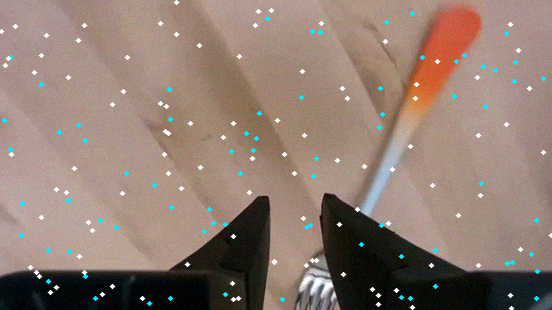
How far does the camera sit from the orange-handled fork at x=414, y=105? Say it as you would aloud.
Five inches.
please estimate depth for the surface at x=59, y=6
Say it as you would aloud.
Five inches.
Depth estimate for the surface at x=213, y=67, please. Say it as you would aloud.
Five inches.
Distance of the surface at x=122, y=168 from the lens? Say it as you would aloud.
Six inches.
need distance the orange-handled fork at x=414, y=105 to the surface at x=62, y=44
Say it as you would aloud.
Six inches.
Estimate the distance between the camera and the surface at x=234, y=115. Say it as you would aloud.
Five inches.
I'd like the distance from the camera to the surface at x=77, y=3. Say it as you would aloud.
Five inches.
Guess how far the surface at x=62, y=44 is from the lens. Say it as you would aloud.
Five inches.
